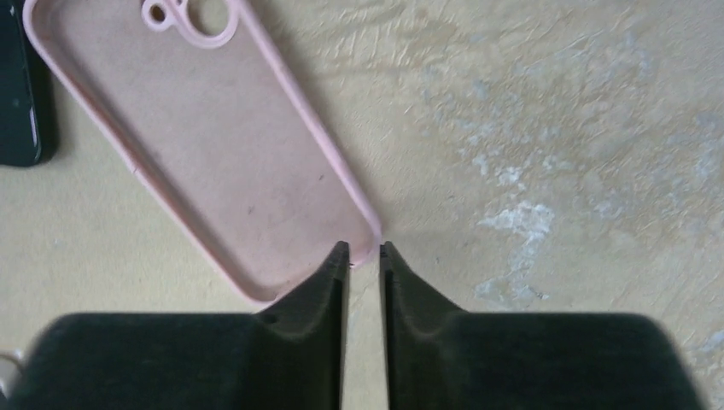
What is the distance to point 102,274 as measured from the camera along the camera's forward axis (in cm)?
18.6

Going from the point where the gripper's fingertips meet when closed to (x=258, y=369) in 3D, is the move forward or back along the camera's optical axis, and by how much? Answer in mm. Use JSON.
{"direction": "back", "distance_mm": 113}

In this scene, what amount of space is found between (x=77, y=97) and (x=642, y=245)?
0.26 meters

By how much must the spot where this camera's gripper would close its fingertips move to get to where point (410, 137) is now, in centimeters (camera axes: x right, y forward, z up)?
(1.9, 0.9, 4.7)

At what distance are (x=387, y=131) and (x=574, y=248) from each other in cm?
10.4

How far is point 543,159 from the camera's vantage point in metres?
0.16

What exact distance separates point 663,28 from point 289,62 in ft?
0.48

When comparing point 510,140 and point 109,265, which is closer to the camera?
point 510,140

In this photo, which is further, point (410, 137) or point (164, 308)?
point (164, 308)

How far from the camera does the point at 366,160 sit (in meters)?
0.16

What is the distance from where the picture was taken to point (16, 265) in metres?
0.19

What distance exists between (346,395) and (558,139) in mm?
172

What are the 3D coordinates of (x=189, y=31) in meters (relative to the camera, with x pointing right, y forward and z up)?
(-0.070, 0.143, 0.070)

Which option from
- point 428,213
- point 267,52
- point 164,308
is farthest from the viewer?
point 164,308

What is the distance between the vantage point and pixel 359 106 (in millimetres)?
155

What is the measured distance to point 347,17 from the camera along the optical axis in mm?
143

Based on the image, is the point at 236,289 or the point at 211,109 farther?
the point at 236,289

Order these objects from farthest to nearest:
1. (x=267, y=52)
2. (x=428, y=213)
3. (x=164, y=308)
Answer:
1. (x=164, y=308)
2. (x=428, y=213)
3. (x=267, y=52)

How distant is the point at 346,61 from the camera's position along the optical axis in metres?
0.15

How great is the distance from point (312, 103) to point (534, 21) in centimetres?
9.3

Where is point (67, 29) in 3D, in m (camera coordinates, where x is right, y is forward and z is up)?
(-0.119, 0.144, 0.071)

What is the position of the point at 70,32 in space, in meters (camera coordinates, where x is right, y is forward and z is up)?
(-0.118, 0.145, 0.071)

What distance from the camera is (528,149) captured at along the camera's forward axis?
159mm

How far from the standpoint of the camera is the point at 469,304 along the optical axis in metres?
0.19

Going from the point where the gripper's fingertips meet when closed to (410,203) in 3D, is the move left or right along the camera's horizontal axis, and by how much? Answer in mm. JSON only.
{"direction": "right", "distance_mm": 20}

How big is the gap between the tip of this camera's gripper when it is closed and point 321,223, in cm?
3.1
